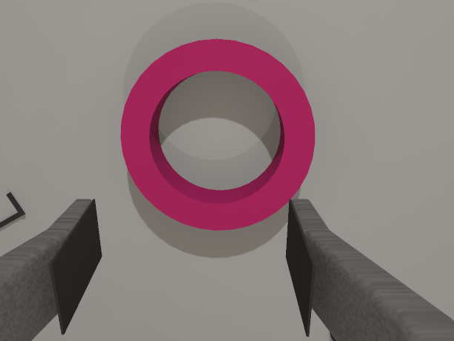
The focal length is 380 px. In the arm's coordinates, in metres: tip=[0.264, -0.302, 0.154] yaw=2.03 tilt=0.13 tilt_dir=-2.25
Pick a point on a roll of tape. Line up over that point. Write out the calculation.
Roll of tape: at (191, 195)
Going straight down, the gripper lands at: (215, 151)
Gap right in the picture ≈ -0.013 m
Gap up in the picture ≈ -0.022 m
Picture right, in the arm's axes = (cos(yaw), sin(yaw)) = (cos(2.03), sin(2.03)) = (-0.443, 0.896)
Picture up, in the arm's axes = (-sin(yaw), cos(yaw)) = (-0.896, -0.443)
Move = gap right × picture right + gap up × picture up = -0.013 × (-0.443, 0.896) + (-0.022) × (-0.896, -0.443) = (0.025, -0.002) m
Goal = tip + move = (0.264, -0.302) + (0.025, -0.002) = (0.289, -0.304) m
Distance to move = √(0.025² + (-0.002)²) = 0.025 m
Lined up already (within 0.02 m)? 0.025 ≥ 0.02, so no
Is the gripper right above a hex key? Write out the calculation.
Hex key: at (4, 222)
Going straight down, the gripper lands at: (215, 151)
Gap right in the picture ≈ -0.143 m
Gap up in the picture ≈ -0.051 m
Picture right, in the arm's axes = (cos(yaw), sin(yaw)) = (cos(2.03), sin(2.03)) = (-0.443, 0.896)
Picture up, in the arm's axes = (-sin(yaw), cos(yaw)) = (-0.896, -0.443)
Move = gap right × picture right + gap up × picture up = -0.143 × (-0.443, 0.896) + (-0.051) × (-0.896, -0.443) = (0.109, -0.106) m
Goal = tip + move = (0.264, -0.302) + (0.109, -0.106) = (0.373, -0.408) m
Distance to move = √(0.109² + (-0.106)²) = 0.152 m
Lined up (within 0.02 m)? 0.152 ≥ 0.02, so no
